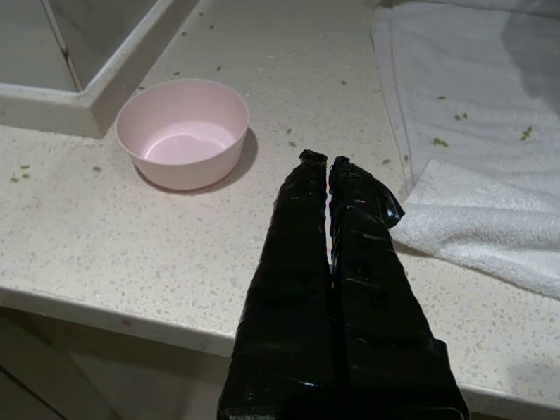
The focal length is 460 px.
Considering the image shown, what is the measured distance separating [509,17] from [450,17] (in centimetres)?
7.3

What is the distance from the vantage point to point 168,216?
1.288 ft

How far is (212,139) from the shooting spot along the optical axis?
0.46 meters

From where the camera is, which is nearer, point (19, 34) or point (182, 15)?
point (19, 34)

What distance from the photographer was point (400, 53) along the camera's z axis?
54.9 centimetres

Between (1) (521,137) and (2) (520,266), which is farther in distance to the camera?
(1) (521,137)

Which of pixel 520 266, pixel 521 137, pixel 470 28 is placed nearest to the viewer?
pixel 520 266

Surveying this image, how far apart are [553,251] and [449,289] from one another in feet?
0.29

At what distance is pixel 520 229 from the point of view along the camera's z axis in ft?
1.14

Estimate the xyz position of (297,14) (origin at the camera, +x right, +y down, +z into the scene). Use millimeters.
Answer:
(24, -269, 626)

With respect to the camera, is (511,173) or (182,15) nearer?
(511,173)

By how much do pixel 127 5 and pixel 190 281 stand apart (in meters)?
0.33

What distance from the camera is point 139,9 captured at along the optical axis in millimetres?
522

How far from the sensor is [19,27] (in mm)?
392

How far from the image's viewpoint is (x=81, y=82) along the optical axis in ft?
1.42

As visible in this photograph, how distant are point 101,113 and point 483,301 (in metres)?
0.38

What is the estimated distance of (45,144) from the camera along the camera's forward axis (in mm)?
448

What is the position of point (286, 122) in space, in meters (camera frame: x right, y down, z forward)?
(0.006, -0.092, 0.477)

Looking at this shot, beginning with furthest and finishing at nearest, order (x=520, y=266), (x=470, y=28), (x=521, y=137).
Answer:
(x=470, y=28) > (x=521, y=137) > (x=520, y=266)

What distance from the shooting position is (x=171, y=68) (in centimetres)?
54.1

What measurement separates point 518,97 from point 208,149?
1.094 ft

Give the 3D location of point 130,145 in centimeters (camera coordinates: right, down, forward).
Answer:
(-13.5, -5.9, 41.4)

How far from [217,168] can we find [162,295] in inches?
4.63
